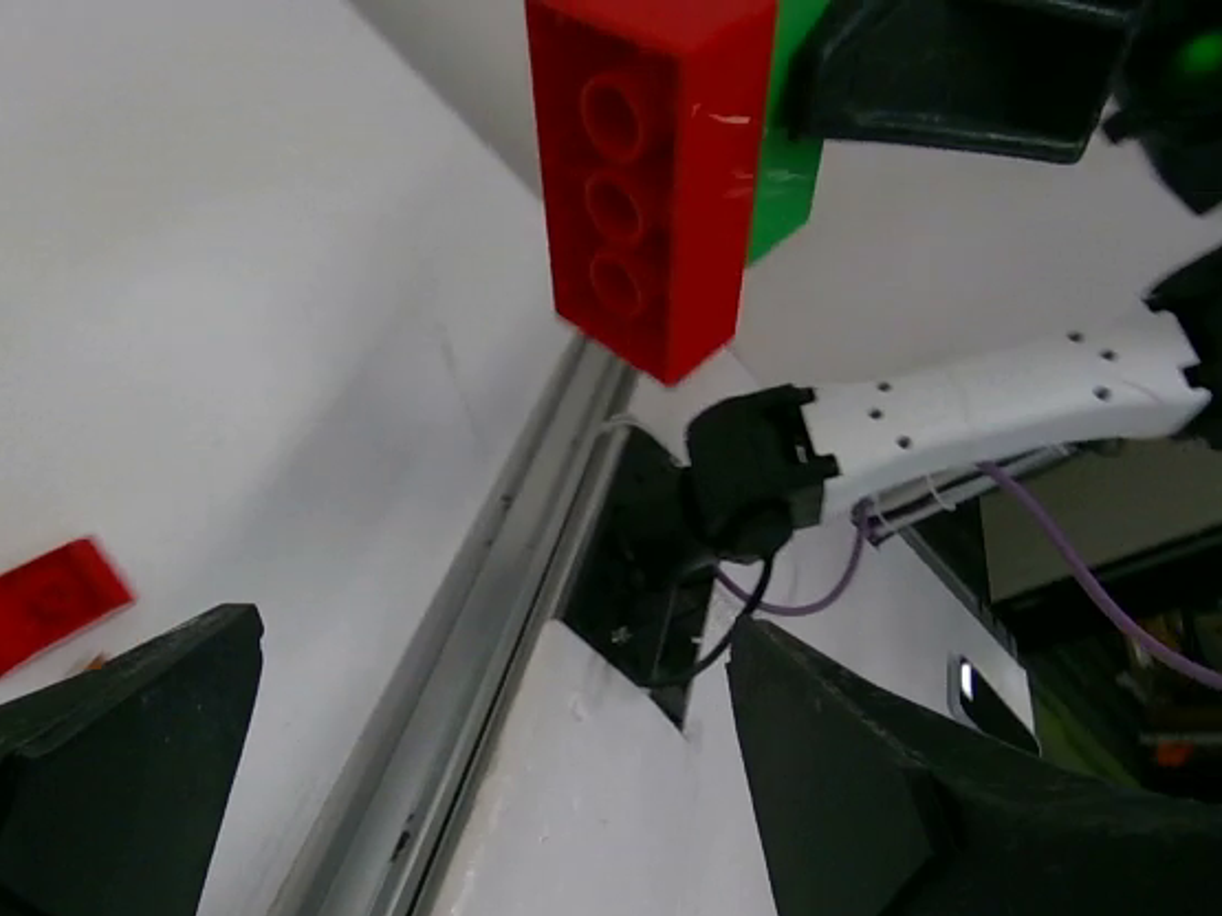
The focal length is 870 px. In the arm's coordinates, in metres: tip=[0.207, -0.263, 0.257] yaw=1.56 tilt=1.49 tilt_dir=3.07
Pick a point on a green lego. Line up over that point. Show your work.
Green lego: at (791, 159)
Going straight down, the gripper lands at: (88, 875)
Offset right in the image: about 0.008 m
Offset up in the image: about 0.062 m
Image right, in the arm's axes = (cos(yaw), sin(yaw)) = (cos(1.56), sin(1.56)) = (0.011, 1.000)
Image up, in the arm's axes = (-sin(yaw), cos(yaw)) = (-1.000, 0.011)
Move = offset right * image right + offset up * image up = 0.008 * (0.011, 1.000) + 0.062 * (-1.000, 0.011) = (-0.062, 0.009) m
New position = tip + move = (0.207, -0.263) + (-0.062, 0.009) = (0.145, -0.254) m
Length of the move = sqrt((-0.062)^2 + 0.009^2) = 0.063 m
Lined up before the move (within 0.02 m)? 0.063 >= 0.02, so no
